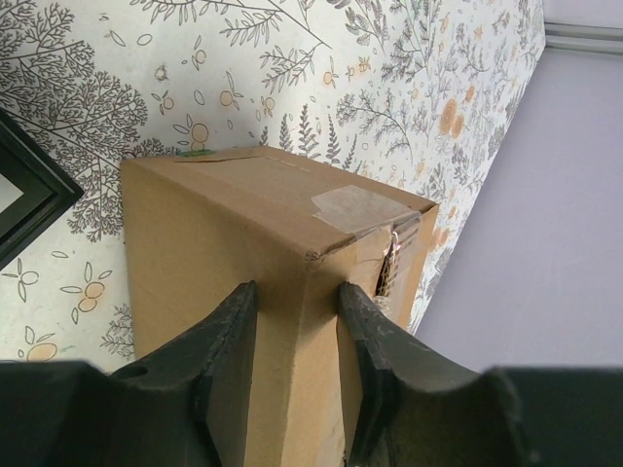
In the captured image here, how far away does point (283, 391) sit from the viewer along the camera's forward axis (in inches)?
5.74

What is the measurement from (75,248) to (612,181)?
689 mm

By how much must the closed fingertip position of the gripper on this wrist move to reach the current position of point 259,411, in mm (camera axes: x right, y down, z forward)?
(-16, 48, 9)

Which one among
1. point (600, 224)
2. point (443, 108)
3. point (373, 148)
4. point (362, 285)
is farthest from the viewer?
point (600, 224)

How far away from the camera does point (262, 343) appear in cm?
14.7

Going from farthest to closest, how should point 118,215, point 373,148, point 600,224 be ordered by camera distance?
1. point 600,224
2. point 373,148
3. point 118,215

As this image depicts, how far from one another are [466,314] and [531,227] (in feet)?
0.554

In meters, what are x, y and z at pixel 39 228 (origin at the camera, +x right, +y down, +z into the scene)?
(-0.102, -0.002, 0.155)

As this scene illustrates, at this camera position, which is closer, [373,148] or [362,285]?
[362,285]

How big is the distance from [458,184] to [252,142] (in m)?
0.405

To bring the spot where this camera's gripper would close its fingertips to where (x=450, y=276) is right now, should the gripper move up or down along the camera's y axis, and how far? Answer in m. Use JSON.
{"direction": "down", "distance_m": 0.051}

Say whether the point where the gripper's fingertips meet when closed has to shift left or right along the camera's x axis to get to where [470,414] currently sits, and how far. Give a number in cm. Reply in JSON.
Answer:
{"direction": "right", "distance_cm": 1.8}

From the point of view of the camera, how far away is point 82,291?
0.200 meters

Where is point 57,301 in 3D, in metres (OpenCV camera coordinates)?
(-0.119, 0.032, 0.193)

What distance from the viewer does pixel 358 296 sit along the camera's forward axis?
122mm

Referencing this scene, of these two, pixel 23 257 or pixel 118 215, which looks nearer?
pixel 23 257

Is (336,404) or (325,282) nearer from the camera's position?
(325,282)

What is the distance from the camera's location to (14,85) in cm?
15.1

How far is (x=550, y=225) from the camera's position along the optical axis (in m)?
0.635

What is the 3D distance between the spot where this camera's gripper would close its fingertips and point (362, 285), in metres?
0.023

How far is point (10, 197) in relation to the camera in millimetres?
144

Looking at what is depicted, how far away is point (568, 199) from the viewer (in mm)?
629

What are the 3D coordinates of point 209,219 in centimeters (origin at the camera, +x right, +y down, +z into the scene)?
(-3.7, -0.5, 15.3)

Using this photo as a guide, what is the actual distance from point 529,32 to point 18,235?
657mm

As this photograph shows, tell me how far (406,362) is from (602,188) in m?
0.677

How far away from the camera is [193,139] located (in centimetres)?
22.0

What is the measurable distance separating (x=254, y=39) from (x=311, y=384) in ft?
0.587
